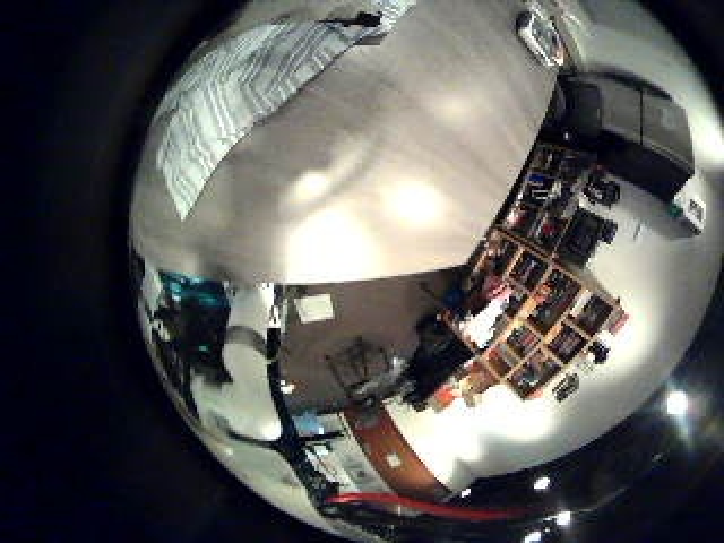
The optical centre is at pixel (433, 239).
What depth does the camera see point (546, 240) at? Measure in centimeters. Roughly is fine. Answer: That's 170 cm.
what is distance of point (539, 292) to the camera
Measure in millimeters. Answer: It's roughly 1522 mm from the lens.
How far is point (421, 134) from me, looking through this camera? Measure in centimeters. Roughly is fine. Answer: Approximately 26 cm.
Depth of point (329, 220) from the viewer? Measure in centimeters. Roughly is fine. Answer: Close to 24 cm.
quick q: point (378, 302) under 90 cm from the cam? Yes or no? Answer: No.
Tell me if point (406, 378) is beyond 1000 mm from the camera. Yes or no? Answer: Yes.
